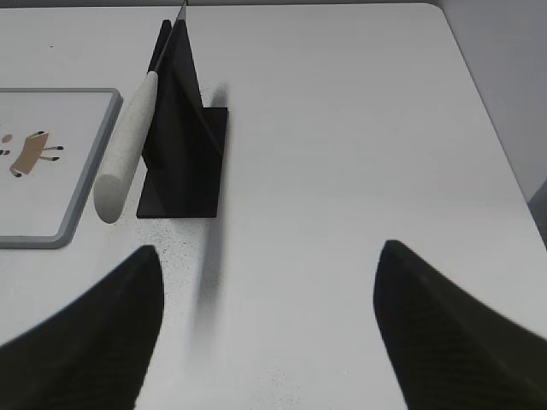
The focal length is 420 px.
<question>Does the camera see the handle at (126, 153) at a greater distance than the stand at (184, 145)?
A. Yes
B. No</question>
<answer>B</answer>
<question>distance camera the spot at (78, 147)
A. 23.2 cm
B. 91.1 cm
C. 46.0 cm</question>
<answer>C</answer>
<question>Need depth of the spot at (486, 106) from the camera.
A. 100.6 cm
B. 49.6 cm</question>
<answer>B</answer>
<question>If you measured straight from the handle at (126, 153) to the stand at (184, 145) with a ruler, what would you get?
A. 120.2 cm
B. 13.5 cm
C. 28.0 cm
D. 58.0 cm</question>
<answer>B</answer>
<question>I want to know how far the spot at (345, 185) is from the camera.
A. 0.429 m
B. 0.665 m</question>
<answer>A</answer>
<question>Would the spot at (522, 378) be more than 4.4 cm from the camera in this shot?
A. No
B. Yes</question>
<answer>B</answer>
